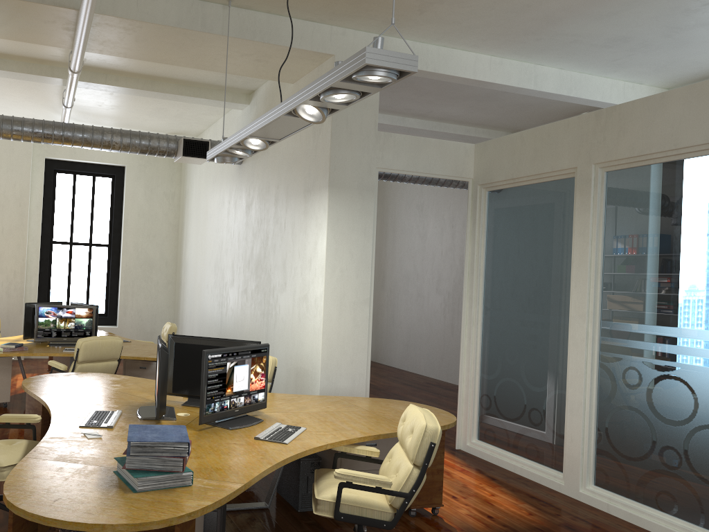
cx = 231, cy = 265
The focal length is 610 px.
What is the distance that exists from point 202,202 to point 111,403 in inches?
262

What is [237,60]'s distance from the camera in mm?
6657

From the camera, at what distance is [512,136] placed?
6332mm

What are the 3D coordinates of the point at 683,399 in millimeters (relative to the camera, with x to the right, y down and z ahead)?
(3399, 1004, 4626)

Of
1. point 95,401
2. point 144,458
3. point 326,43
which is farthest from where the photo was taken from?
point 326,43

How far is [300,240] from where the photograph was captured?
22.8 ft

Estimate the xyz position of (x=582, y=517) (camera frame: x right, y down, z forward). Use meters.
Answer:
(2.83, 2.03, 4.96)

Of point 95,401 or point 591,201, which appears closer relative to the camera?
point 95,401

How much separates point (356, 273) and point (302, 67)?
7.71ft

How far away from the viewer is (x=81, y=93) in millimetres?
9244

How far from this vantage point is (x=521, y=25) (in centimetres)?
613

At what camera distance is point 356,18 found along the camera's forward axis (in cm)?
614

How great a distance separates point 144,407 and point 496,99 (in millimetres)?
6709

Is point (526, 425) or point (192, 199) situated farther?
point (192, 199)

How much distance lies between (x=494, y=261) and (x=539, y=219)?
725 millimetres

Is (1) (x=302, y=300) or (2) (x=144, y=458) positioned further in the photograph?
(1) (x=302, y=300)

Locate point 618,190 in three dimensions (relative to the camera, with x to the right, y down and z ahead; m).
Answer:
(3.29, -0.65, 5.23)

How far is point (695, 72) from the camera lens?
7.15m

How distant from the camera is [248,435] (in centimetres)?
413

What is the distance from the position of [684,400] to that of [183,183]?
963 centimetres

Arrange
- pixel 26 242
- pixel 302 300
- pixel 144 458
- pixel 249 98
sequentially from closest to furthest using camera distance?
pixel 144 458
pixel 302 300
pixel 249 98
pixel 26 242

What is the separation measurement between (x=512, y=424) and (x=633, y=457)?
1.33 metres

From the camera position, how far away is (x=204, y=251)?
10.8m
